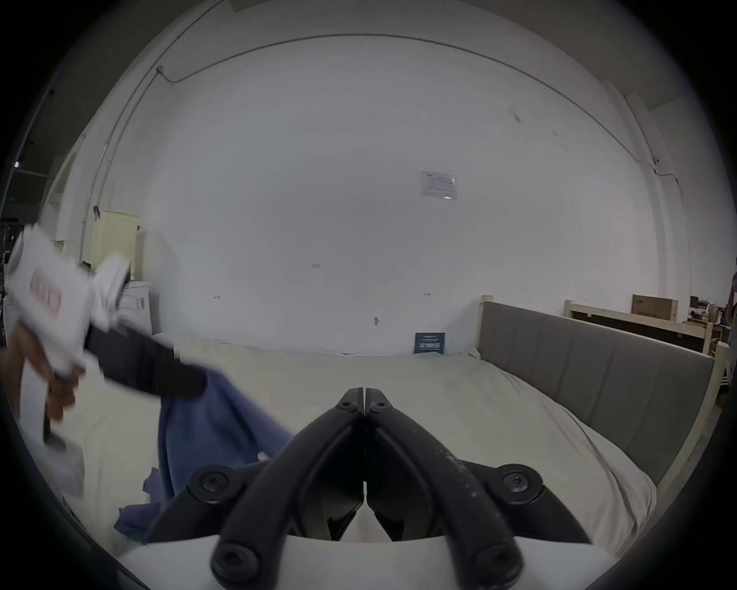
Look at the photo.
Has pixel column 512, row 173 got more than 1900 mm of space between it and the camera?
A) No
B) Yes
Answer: A
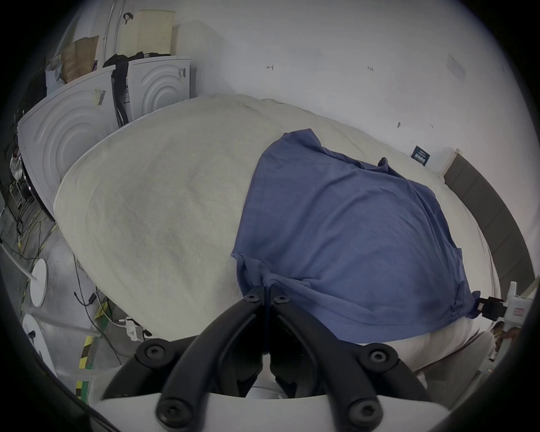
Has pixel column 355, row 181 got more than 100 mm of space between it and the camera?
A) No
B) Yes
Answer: B
